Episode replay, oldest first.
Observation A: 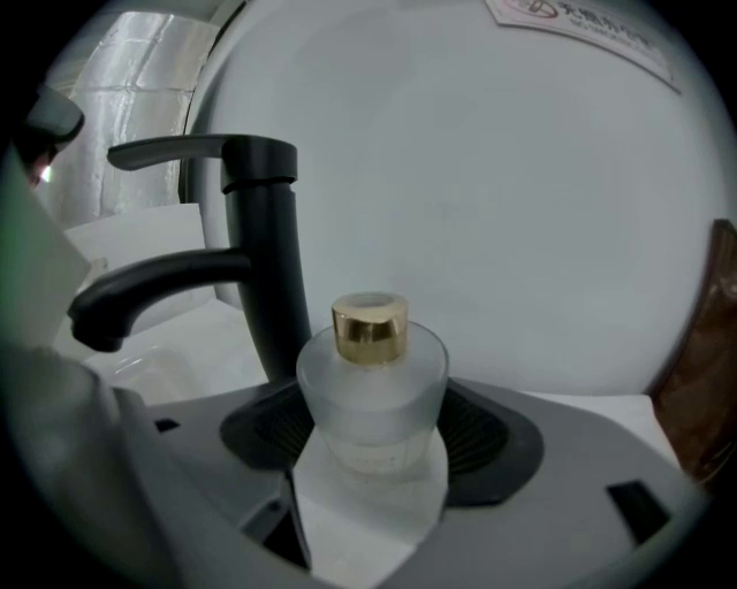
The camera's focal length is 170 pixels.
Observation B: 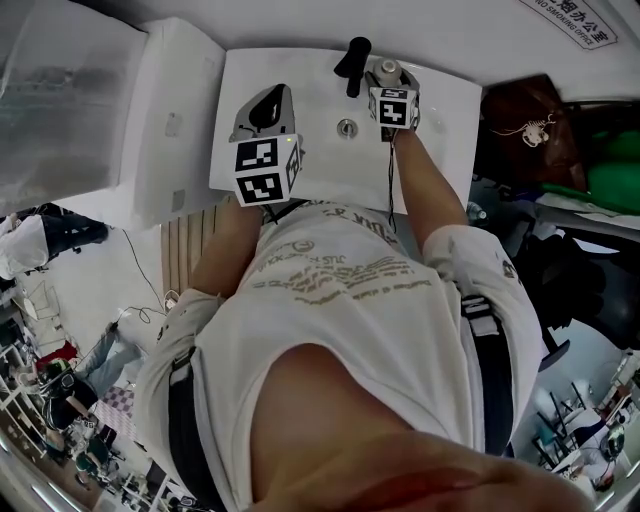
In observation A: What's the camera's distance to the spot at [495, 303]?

Approx. 12.0 cm.

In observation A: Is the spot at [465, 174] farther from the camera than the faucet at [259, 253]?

Yes.

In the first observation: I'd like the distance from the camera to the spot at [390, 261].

Approx. 15.3 cm.

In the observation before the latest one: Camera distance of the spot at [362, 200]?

Approx. 14.8 cm.

